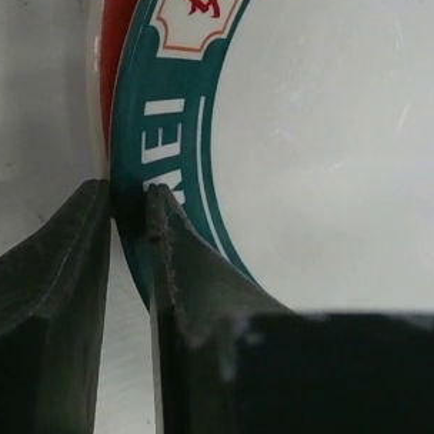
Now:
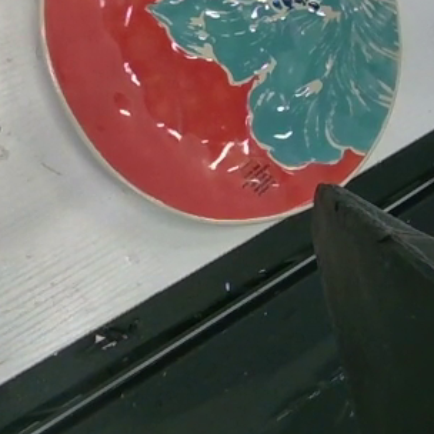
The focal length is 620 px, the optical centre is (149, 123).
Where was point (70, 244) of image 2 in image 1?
hidden
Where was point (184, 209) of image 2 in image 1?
hidden
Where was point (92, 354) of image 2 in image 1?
out of view
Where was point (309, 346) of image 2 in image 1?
out of view
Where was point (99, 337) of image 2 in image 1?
out of view
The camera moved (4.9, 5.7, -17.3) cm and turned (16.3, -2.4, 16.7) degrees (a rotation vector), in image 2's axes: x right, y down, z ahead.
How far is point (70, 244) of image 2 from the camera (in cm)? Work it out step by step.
Match in image 1: hidden, so can't triangulate
Depth ≈ 33.1 cm
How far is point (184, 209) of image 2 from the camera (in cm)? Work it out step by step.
Match in image 1: hidden, so can't triangulate
Depth ≈ 32.9 cm
